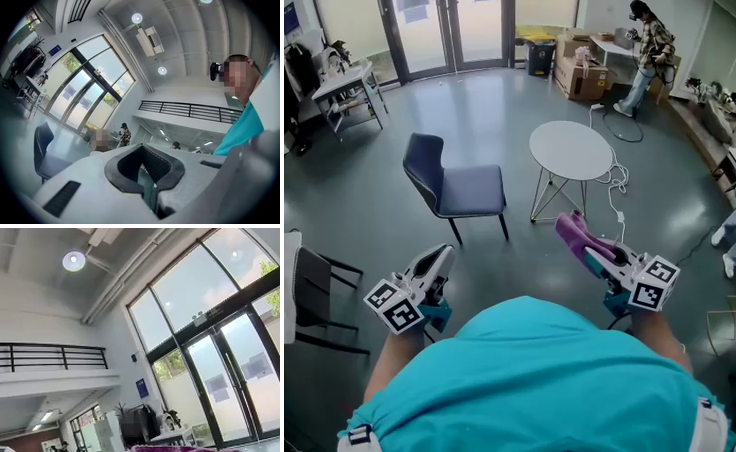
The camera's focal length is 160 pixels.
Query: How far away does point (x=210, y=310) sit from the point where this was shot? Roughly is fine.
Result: roughly 3.4 m
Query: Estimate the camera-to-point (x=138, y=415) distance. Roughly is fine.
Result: roughly 3.5 m
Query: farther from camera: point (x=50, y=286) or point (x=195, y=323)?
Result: point (x=50, y=286)
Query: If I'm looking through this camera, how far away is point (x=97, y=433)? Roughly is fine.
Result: roughly 4.2 m
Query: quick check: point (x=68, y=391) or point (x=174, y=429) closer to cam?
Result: point (x=174, y=429)
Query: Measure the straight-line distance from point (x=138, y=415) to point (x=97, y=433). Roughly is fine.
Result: roughly 1.9 m
